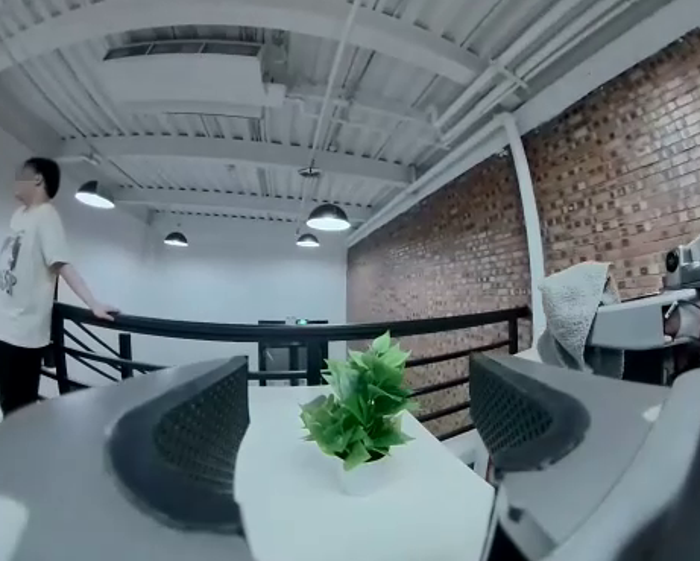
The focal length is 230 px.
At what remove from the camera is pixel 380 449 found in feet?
1.165

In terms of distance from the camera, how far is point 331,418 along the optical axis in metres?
0.374

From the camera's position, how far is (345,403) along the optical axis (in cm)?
37.1

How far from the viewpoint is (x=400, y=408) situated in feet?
1.198

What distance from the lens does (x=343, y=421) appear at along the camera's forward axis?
0.361 meters

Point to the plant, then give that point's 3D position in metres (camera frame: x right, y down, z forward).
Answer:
(360, 399), at (0.016, 0.210, 0.390)

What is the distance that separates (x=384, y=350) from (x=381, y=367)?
0.140ft

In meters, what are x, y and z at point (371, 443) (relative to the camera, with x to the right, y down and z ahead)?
(0.031, 0.273, 0.350)

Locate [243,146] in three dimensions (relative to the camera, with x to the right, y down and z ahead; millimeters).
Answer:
(-1393, -1662, 2505)

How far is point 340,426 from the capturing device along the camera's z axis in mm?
360

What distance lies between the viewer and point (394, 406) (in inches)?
14.63

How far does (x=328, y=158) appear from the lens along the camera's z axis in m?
2.817

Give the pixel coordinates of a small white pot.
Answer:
(365, 476)
